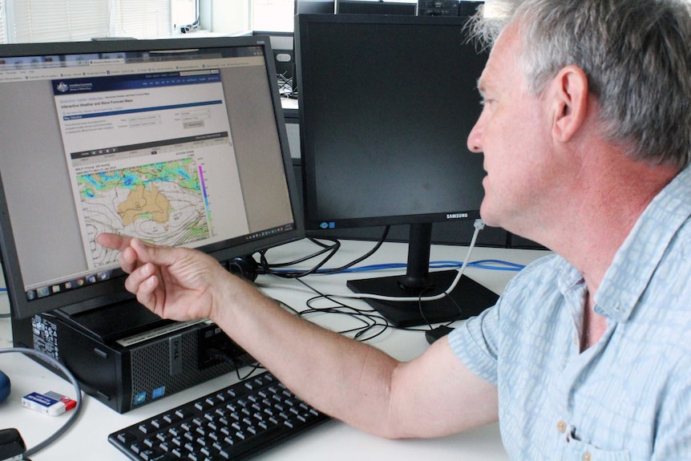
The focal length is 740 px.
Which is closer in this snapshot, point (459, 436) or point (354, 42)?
point (459, 436)

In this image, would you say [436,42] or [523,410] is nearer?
[523,410]

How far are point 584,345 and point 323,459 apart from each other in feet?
1.23

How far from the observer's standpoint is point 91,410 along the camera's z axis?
1064 mm

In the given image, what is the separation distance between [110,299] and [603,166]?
0.77m

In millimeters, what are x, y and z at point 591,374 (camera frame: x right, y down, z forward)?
(282, 166, 853)

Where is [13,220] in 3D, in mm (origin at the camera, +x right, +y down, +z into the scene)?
(-451, -13, 1006)

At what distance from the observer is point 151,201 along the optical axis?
45.5 inches

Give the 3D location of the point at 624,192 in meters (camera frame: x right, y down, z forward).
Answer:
(0.32, -0.04, 0.85)

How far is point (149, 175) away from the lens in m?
1.15

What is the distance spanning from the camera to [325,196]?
1.42 m

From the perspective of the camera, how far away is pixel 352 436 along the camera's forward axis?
1.07m

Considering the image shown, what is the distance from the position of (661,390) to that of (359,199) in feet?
2.54

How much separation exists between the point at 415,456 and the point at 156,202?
1.80 ft

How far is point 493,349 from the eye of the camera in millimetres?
1057

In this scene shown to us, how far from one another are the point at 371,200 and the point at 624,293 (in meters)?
0.68

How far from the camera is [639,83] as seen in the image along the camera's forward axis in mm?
823

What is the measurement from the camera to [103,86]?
3.61 ft

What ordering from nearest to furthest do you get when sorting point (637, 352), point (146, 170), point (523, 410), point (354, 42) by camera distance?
point (637, 352) < point (523, 410) < point (146, 170) < point (354, 42)

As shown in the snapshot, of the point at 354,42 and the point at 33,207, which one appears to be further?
the point at 354,42

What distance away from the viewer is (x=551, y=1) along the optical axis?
0.88 metres

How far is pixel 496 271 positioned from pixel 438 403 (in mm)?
725

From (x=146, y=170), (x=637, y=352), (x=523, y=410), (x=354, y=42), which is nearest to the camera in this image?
(x=637, y=352)
